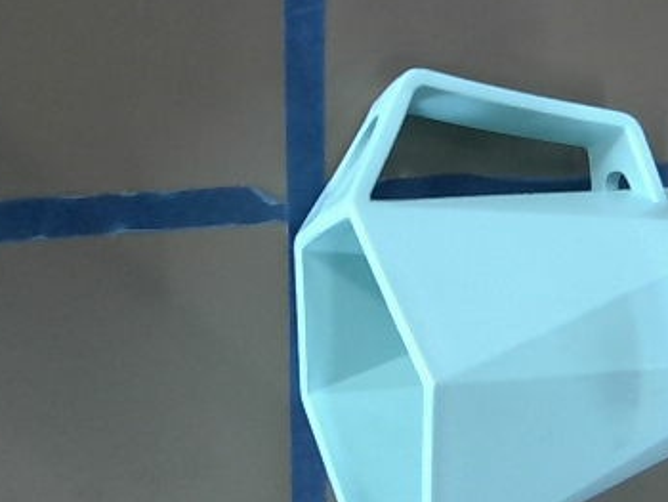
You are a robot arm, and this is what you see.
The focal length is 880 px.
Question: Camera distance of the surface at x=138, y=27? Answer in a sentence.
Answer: That's 20.3 cm.

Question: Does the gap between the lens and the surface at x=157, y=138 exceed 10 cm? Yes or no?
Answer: yes

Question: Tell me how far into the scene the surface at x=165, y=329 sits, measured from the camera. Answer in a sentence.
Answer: I'd estimate 22.4 cm.

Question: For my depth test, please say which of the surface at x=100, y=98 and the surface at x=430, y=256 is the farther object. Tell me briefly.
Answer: The surface at x=100, y=98.

